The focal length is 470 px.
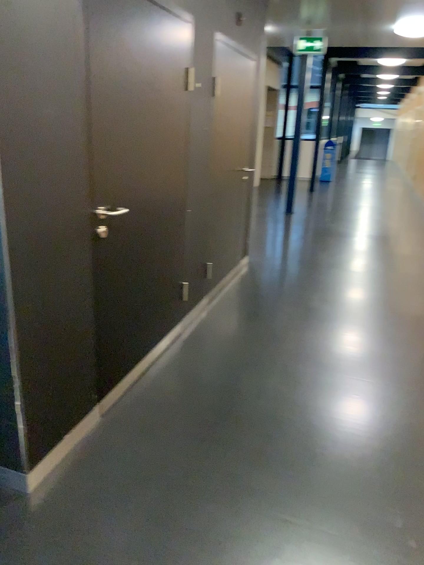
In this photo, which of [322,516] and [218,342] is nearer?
[322,516]

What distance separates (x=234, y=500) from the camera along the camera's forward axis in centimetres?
184

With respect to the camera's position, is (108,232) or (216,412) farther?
(216,412)

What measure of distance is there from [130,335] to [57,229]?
0.91m

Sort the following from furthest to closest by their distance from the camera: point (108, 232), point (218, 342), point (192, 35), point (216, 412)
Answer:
point (218, 342) → point (192, 35) → point (216, 412) → point (108, 232)

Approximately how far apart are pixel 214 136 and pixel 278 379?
1.82m

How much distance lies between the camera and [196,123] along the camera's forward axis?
2.99 metres

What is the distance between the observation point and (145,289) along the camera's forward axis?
2.63 metres

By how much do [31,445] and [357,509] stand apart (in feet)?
4.23

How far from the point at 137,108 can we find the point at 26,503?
1.76 meters

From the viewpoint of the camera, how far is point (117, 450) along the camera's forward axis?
6.84ft

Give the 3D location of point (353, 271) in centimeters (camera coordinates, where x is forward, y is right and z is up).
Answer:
(479, 145, 5)

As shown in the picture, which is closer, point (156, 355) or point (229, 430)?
point (229, 430)

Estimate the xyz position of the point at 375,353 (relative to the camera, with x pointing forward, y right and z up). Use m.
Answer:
(3.12, 1.09, -0.51)

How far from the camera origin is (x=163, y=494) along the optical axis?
6.07 feet

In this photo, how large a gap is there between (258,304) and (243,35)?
218cm

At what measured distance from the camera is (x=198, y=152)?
309cm

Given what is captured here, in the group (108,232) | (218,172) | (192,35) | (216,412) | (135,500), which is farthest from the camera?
(218,172)

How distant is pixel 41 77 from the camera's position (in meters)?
1.57

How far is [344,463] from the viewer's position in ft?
6.79

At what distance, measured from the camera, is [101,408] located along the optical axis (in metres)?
2.32

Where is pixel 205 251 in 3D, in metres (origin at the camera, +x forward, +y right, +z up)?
(3.62, -0.04, 0.19)

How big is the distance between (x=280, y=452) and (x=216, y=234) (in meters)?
2.05
